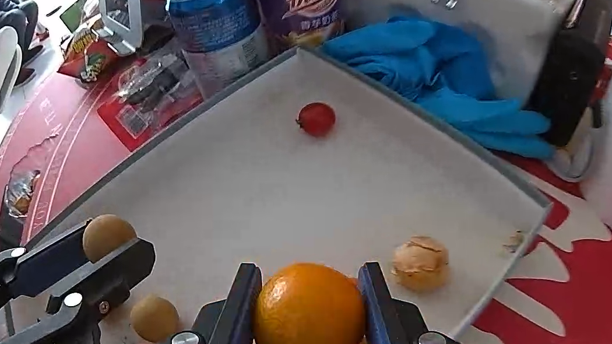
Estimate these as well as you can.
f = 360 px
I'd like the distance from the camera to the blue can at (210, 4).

Approx. 202 millimetres

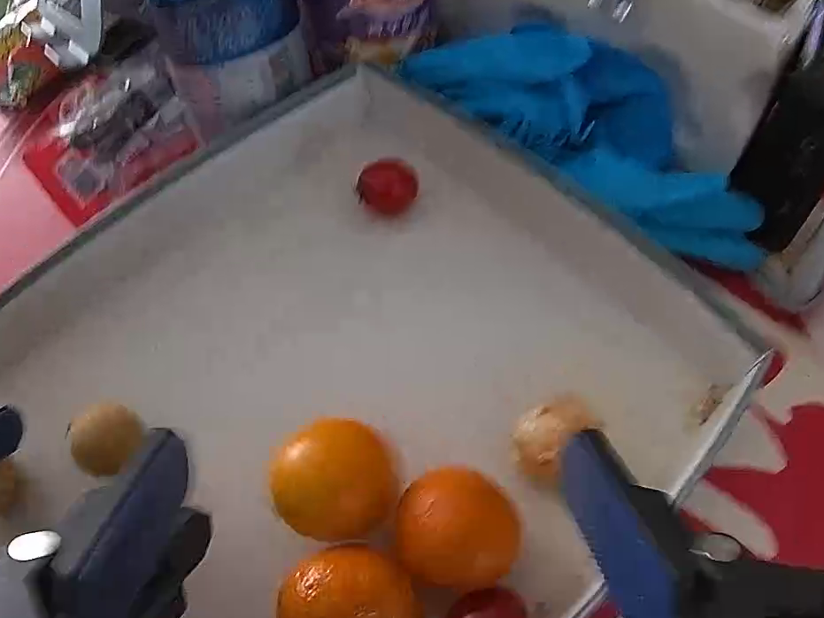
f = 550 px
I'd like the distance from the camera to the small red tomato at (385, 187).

Approx. 209 millimetres

